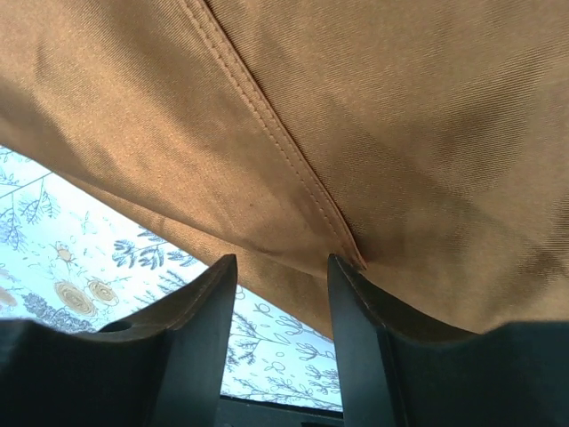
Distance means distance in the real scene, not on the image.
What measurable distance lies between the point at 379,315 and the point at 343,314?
0.026m

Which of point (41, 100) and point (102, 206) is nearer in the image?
point (41, 100)

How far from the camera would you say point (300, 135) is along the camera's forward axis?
132 mm

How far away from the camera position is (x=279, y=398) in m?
0.253

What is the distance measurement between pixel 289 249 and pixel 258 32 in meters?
0.088

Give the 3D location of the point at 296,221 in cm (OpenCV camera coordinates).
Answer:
(0.5, 0.2, 15.1)

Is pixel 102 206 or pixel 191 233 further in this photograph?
pixel 102 206

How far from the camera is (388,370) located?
0.062 m

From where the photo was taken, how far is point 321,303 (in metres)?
0.171

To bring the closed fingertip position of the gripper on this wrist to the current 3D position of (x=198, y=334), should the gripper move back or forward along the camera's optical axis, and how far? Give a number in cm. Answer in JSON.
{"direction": "back", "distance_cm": 6.5}

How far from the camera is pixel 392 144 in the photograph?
12.2 cm

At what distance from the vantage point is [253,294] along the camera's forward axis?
197mm

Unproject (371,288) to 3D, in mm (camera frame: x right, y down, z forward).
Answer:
(25, 21, 103)

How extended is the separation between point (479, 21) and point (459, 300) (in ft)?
0.353

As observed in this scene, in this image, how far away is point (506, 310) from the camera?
0.146 metres

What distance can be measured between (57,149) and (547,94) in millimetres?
187

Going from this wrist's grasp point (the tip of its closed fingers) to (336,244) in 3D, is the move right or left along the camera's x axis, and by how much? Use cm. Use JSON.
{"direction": "right", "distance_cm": 2.4}

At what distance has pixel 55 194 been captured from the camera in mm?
209

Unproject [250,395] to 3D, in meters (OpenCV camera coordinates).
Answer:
(-0.027, 0.136, 0.266)

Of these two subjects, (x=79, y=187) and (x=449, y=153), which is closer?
(x=449, y=153)

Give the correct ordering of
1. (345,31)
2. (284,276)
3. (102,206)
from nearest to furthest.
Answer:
1. (345,31)
2. (284,276)
3. (102,206)

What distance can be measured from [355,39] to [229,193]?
7.7 centimetres

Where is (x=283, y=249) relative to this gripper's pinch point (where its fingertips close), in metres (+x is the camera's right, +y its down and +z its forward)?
(0.001, -0.005, 0.010)

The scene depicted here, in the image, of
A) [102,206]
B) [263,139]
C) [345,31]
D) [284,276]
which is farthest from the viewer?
[102,206]

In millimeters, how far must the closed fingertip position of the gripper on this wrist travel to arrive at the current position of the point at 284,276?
24

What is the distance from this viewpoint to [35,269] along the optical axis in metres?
0.272
